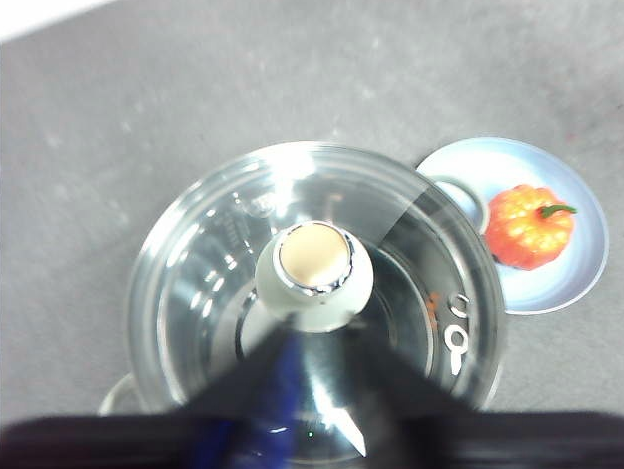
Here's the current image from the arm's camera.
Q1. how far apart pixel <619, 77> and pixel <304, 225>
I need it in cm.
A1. 54.8

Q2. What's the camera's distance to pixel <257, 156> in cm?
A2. 34.0

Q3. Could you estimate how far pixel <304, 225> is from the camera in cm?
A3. 25.5

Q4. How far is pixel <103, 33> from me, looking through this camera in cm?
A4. 62.2

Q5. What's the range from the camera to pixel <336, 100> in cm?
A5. 56.2

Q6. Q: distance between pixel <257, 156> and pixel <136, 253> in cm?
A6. 20.2

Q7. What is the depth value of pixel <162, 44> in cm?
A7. 61.0

